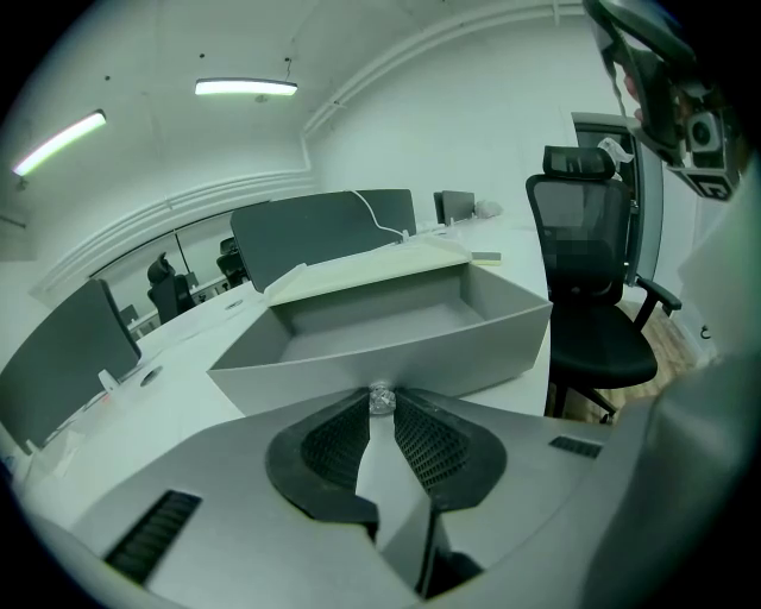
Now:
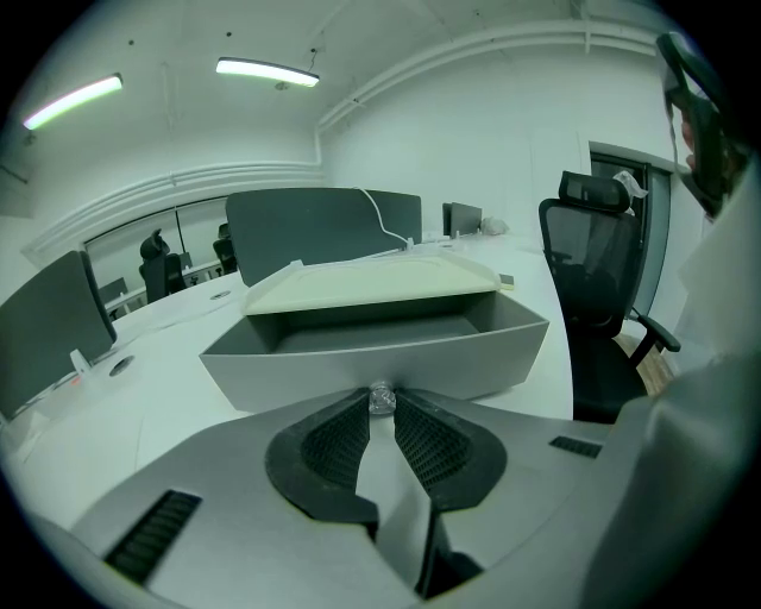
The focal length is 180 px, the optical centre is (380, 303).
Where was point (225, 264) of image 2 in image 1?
[230, 279]
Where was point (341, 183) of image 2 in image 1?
[333, 187]
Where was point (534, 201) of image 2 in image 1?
[523, 179]
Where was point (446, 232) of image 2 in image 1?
[440, 220]
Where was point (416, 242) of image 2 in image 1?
[411, 233]
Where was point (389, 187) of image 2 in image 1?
[379, 184]
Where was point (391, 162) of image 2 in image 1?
[379, 159]
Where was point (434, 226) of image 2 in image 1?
[428, 216]
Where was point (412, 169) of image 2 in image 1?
[400, 163]
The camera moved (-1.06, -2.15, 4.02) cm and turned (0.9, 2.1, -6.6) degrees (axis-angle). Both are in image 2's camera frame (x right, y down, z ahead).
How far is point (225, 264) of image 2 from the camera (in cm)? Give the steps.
Match in image 1: (230, 279)
Lens distortion: too large to triangulate
Depth ≈ 201.3 cm
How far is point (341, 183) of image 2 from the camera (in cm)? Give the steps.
Match in image 1: (333, 187)
Lens distortion: too large to triangulate
Depth ≈ 306.4 cm
